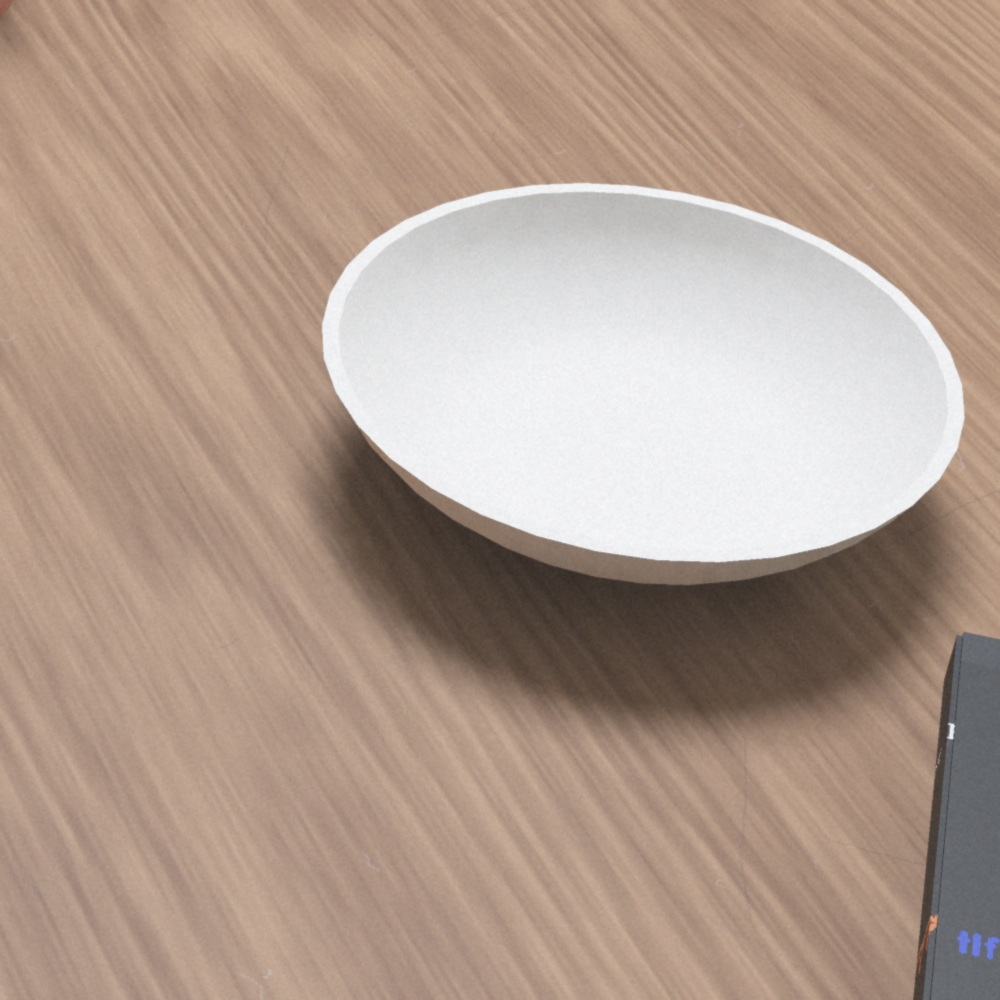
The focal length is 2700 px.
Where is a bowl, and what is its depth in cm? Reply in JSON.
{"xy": [641, 381], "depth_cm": 53.5}
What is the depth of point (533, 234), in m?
0.55
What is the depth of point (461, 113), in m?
0.62
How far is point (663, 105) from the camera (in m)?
0.63
